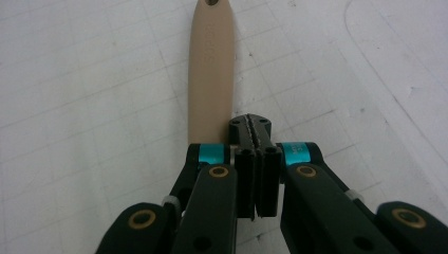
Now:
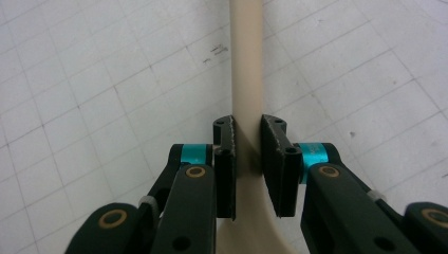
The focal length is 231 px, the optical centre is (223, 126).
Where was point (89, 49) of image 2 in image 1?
[43, 202]
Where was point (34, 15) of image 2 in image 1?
out of view
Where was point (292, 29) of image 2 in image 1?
hidden
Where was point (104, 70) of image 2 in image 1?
[55, 239]
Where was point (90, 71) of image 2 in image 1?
[36, 237]
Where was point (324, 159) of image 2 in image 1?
on the gripper
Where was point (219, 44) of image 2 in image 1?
hidden
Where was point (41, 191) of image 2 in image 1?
out of view
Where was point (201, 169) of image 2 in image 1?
on the gripper
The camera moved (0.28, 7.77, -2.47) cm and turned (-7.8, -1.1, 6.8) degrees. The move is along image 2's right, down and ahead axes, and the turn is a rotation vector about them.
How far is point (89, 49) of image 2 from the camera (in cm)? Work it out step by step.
In image 1: (43, 202)
Lens distortion: small
Corrected for the turn = (43, 202) rotated by (7.8, 1.1, -6.8) degrees = (65, 187)
Parallax in y = 187 - 49 = 138 px
Pixels from centre = 187 - 126 = 61 px
Depth = (focal length · move down - pixels from centre · move ahead) / parallax = (231 · 7.77 - 61 · (-2.47)) / 138 = (1794.87 - (-150.67)) / 138 = 1945.54 / 138 = 14.1 cm
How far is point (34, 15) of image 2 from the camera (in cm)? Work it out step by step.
In image 1: out of view, so can't triangulate
Estimated depth ≈ 14.9 cm
